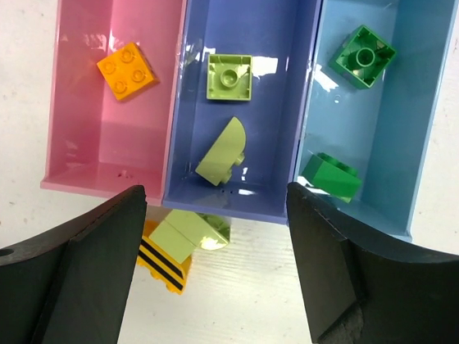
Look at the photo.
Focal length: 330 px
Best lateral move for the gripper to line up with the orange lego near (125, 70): left.
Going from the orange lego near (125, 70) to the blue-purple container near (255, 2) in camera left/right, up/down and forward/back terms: 3.7 inches to the right, 2.1 inches up and 0.4 inches forward.
